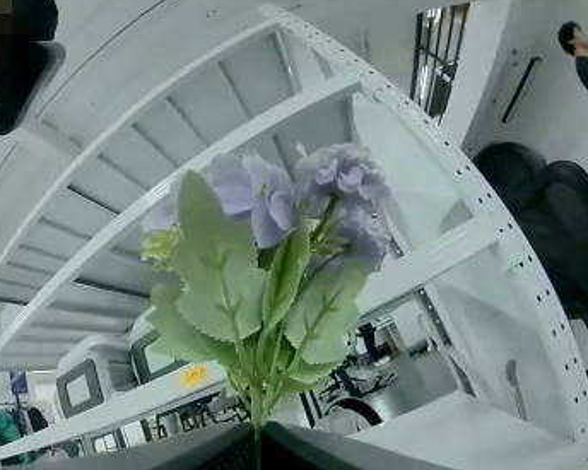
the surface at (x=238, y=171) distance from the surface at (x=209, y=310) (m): 0.064
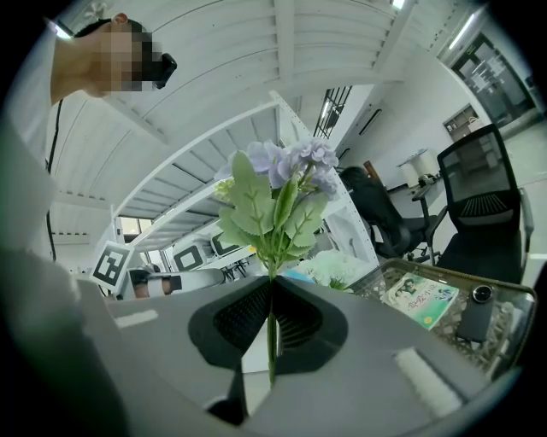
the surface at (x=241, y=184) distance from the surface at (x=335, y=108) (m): 4.892
